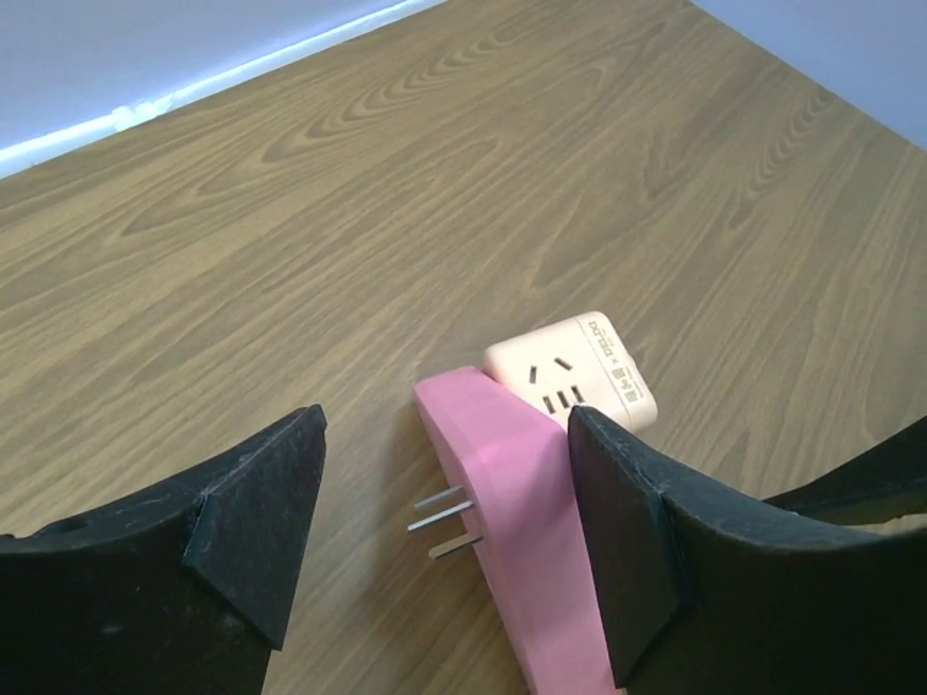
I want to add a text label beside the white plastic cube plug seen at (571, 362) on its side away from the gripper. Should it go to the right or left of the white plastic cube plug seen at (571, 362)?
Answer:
Right
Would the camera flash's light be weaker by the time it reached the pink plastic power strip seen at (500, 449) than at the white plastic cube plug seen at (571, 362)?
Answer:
No
